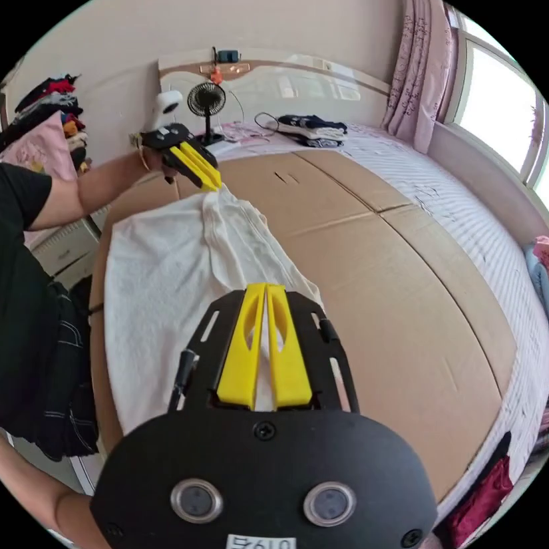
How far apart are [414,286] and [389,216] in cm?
33.4

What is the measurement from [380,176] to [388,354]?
109.7 centimetres

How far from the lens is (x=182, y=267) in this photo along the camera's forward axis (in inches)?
17.05

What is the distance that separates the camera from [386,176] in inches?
39.86

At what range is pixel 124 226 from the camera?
19.89 inches

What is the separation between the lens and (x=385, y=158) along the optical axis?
1.245 m

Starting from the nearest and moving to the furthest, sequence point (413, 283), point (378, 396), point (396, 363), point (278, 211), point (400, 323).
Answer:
point (378, 396) < point (396, 363) < point (400, 323) < point (413, 283) < point (278, 211)

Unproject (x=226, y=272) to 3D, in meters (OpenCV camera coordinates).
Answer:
(-0.112, -0.006, 0.431)

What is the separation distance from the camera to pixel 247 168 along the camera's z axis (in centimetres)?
82.0

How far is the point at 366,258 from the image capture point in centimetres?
51.0

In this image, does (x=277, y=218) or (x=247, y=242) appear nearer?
(x=247, y=242)

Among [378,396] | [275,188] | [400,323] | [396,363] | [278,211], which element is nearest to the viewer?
[378,396]

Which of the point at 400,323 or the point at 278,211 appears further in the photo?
the point at 278,211

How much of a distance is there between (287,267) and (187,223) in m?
0.335

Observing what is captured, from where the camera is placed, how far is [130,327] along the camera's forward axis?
334 mm

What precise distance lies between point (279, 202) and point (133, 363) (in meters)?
0.637

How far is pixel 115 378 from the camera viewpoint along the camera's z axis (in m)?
0.259

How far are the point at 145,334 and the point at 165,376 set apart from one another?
108 millimetres

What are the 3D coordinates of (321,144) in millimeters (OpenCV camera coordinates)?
(343, -934, 1160)

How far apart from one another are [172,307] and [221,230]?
25.4cm

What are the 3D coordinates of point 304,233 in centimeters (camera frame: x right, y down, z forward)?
(8.9, -12.1, 54.8)

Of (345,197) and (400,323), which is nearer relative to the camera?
(400,323)

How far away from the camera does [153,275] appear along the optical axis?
0.413 meters
